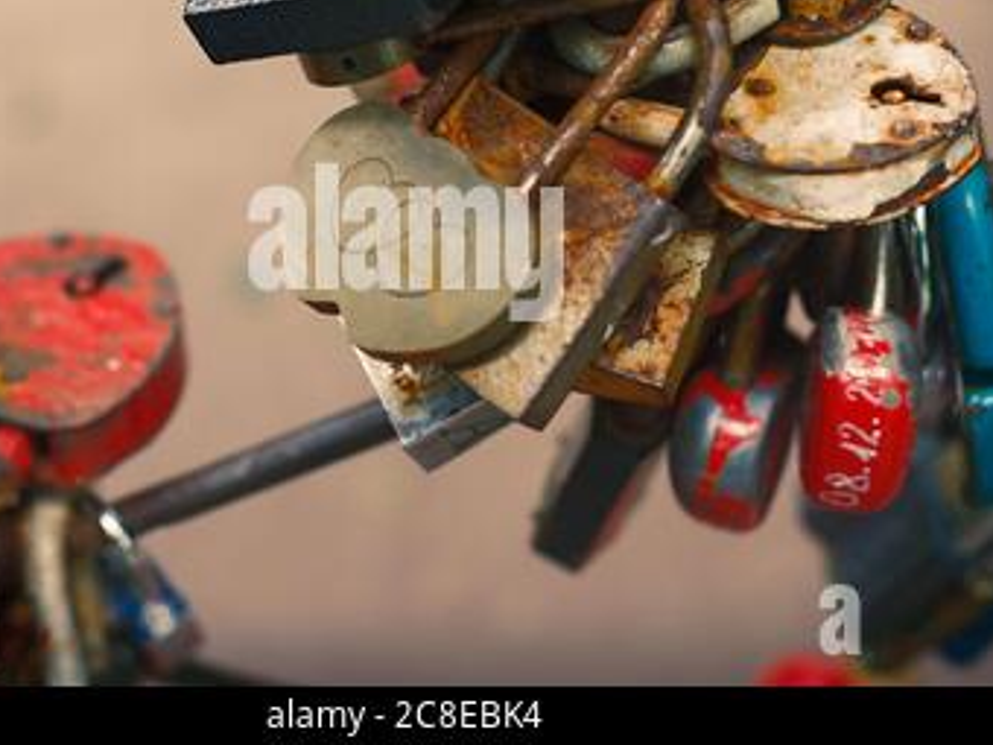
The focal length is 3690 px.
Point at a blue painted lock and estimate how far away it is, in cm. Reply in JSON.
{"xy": [384, 4], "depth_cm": 62.9}
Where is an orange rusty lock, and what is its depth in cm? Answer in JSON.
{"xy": [56, 343], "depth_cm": 78.3}
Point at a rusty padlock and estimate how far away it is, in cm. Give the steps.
Location: (848, 130)
Opposite edges: (708, 179), (974, 83)
Size in pixels = sqrt((974 - 708)^2 + (179 - 83)^2) = 283 px
Actual size ≈ 4.9 cm
Depth = focal length * actual size / size in pixels = 3690 * 4.9 / 283 = 63.9 cm
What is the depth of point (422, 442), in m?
0.65
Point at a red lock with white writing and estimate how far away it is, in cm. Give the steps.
Location: (865, 384)
Opposite edges: (845, 512), (889, 226)
Size in pixels = sqrt((889 - 845)^2 + (512 - 226)^2) = 289 px
Actual size ≈ 5.4 cm
Depth = focal length * actual size / size in pixels = 3690 * 5.4 / 289 = 68.9 cm
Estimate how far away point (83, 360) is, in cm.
77.8
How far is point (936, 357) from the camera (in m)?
0.71
